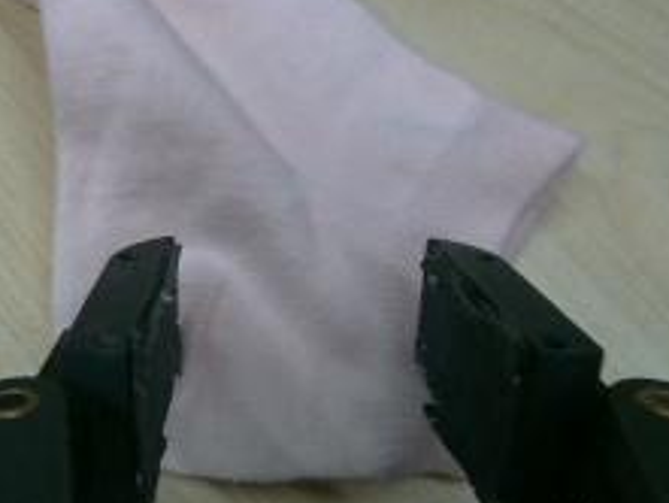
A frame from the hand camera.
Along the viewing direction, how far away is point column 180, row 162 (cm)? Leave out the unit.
9.9
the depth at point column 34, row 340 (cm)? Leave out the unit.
10.9
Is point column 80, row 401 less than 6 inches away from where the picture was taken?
Yep
